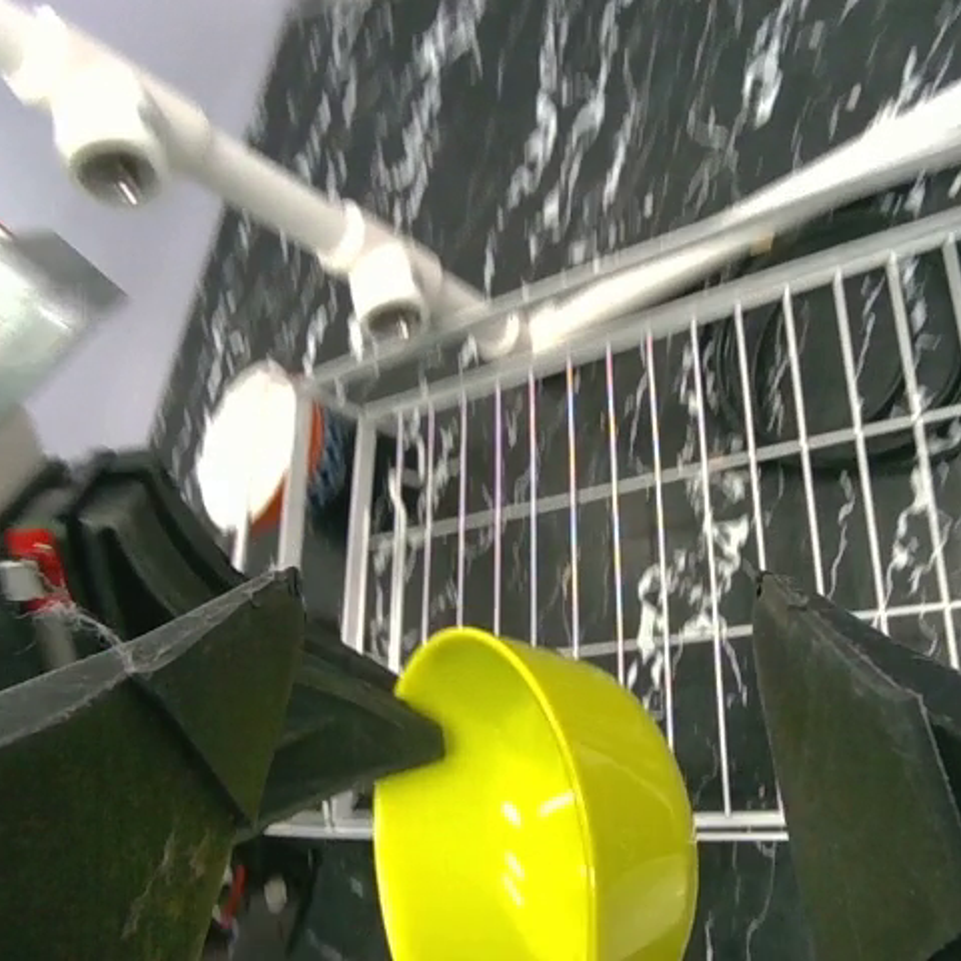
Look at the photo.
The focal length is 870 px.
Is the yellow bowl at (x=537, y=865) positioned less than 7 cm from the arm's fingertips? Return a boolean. False
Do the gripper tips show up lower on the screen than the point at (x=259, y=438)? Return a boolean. True
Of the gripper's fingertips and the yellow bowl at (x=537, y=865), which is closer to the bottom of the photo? The yellow bowl at (x=537, y=865)
